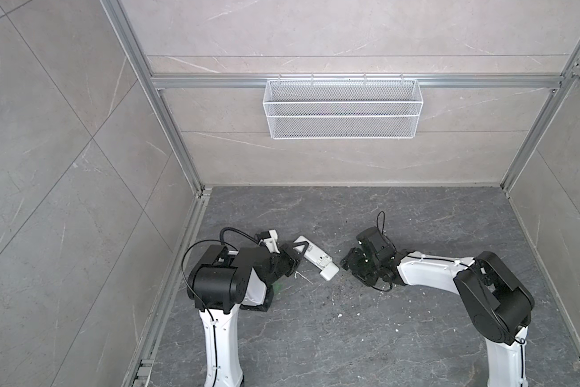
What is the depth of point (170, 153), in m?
1.091
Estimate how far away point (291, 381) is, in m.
0.807
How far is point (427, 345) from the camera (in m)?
0.863
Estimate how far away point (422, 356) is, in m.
0.842
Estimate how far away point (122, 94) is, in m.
0.842
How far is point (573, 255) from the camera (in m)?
0.972
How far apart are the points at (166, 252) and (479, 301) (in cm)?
97.1
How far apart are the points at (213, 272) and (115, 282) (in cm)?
38.8
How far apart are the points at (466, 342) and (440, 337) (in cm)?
6.7
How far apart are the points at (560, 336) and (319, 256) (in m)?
0.702
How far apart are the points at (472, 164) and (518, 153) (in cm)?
15.5
